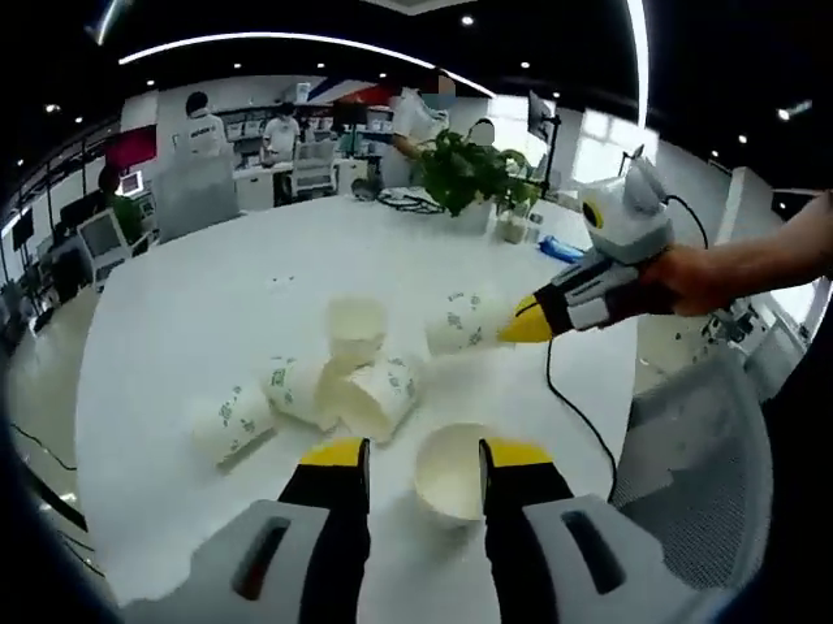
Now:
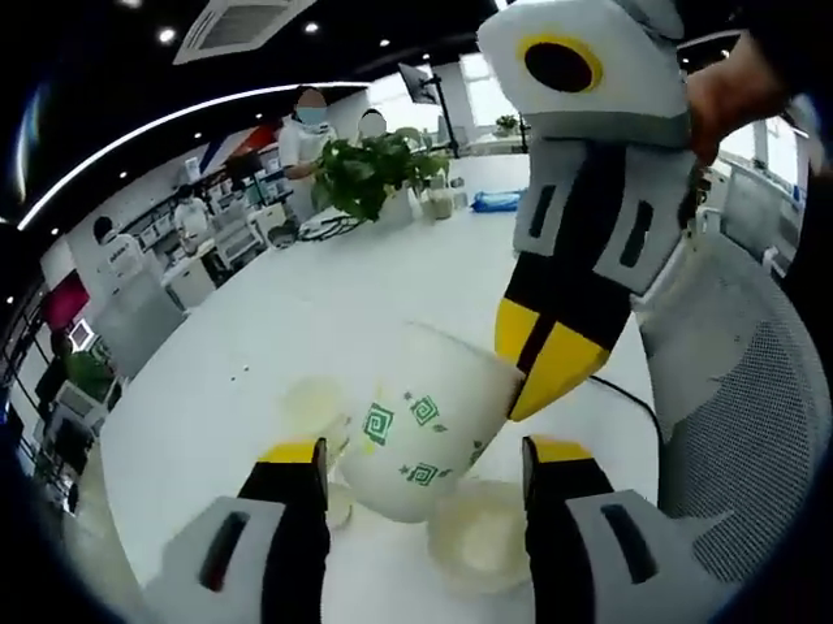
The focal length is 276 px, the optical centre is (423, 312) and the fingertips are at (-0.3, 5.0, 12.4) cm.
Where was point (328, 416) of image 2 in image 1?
[366, 333]
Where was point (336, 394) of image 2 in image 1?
[377, 319]
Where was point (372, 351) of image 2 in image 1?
[411, 312]
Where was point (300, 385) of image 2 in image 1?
[341, 302]
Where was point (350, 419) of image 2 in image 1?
[381, 347]
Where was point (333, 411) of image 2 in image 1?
[372, 330]
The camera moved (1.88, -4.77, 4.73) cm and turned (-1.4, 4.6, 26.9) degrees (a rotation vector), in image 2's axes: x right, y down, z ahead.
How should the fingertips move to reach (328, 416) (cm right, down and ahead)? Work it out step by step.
Same point in image 1: (366, 333)
Lens distortion: too large to triangulate
Estimated depth ≈ 21.0 cm
Right of the camera ≈ -7.9 cm
Down from the camera ≈ 8.8 cm
Offset = (right, down, depth) − fingertips = (-7.9, 8.8, 21.0) − (-0.3, 5.0, 12.4) = (-7.6, 3.8, 8.6) cm
Between the fingers? no
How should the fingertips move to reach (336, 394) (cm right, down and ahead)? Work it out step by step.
Same point in image 1: (377, 319)
Lens distortion: too large to triangulate
Estimated depth ≈ 22.9 cm
Right of the camera ≈ -7.7 cm
Down from the camera ≈ 7.3 cm
Offset = (right, down, depth) − fingertips = (-7.7, 7.3, 22.9) − (-0.3, 5.0, 12.4) = (-7.4, 2.3, 10.5) cm
Between the fingers? no
